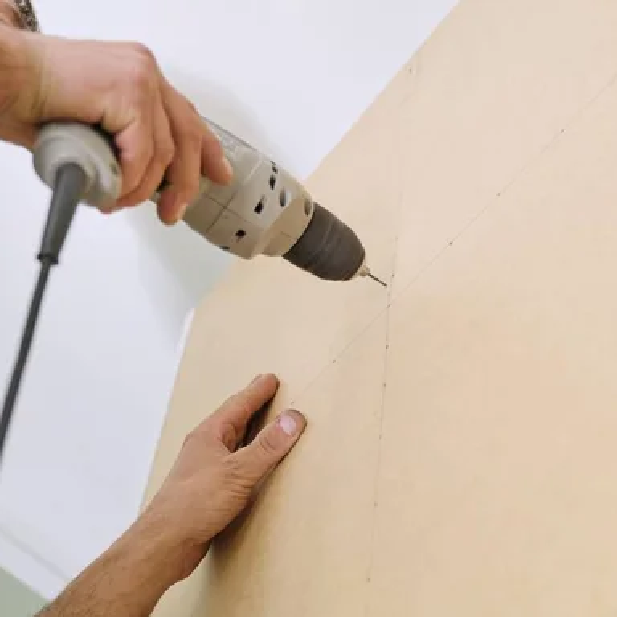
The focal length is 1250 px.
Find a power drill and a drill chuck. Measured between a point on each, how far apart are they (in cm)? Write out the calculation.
Power drill: pixel (217, 206), depth ≈ 90.6 cm
Drill chuck: pixel (328, 248), depth ≈ 95.7 cm
Difference across the image ≈ 7.9 cm
Depth difference = 95.7 − 90.6 = 5.1 cm
Distance = √(difference across the image² + depth difference²) = √(7.9² + 5.1²) = 9.4 cm
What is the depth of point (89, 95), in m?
0.789
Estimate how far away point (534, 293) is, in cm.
81.9
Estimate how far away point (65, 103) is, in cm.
78.2
